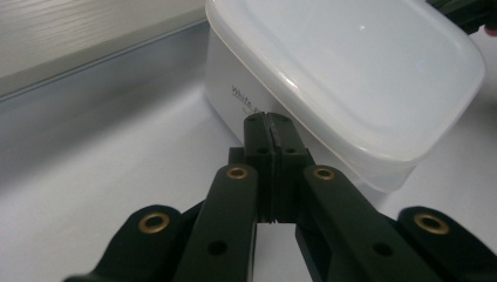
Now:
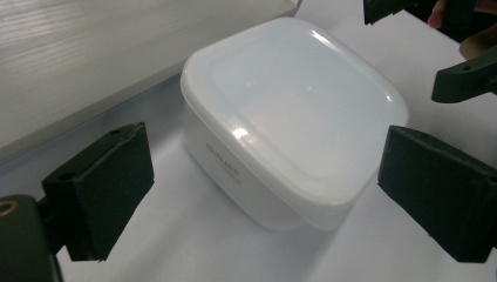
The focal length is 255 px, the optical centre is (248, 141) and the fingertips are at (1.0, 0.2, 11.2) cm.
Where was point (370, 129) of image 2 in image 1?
[438, 81]
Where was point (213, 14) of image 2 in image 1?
out of view
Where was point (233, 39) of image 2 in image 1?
out of view
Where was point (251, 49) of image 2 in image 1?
out of view
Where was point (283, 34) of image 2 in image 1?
out of view
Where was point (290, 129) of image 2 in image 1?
[337, 67]
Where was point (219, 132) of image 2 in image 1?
[250, 60]
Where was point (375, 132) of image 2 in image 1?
[445, 84]
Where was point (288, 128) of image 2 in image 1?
[336, 66]
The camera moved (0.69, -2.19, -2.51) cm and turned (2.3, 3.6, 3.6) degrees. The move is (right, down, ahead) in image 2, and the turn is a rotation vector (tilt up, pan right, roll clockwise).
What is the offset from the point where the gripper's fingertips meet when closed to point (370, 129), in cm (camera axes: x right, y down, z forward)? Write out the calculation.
In image 1: (438, 81)
Lens distortion: small
Without the rotation = (438, 81) rotated by (-2.3, -3.6, -3.6) degrees = (409, 83)
Shift in y = 83 - 129 = -46 px
Pixels from centre = 83 - 141 = -58 px
Depth = (focal length × move down - pixels from centre × move ahead) / shift = (255 × (-2.19) - (-58) × (-2.51)) / (-46) = (-558.45 - 145.58) / (-46) = -704.03 / (-46) = 15.3 cm
Right of the camera = (x - centre x) × depth / focal length = (370 - 248) × 15.3 / 255 = 7.3 cm
Down from the camera = (y - centre y) × depth / focal length = (129 - 141) × 15.3 / 255 = -0.7 cm
From the fingertips = (right, down, depth) - fingertips = (7.3, -0.7, 15.3) - (1.0, 0.2, 11.2) = (6.3, -0.9, 4.1) cm
Between the fingers? no
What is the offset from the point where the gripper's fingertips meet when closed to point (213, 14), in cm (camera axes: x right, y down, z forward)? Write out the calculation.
In image 1: out of view, so can't triangulate
Estimated depth ≈ 24.7 cm
Right of the camera = (x - centre x) × depth / focal length = (213 - 248) × 24.7 / 255 = -3.4 cm
Down from the camera = (y - centre y) × depth / focal length = (14 - 141) × 24.7 / 255 = -12.3 cm
From the fingertips = (right, down, depth) - fingertips = (-3.4, -12.3, 24.7) - (1.0, 0.2, 11.2) = (-4.4, -12.5, 13.5) cm
Between the fingers? no
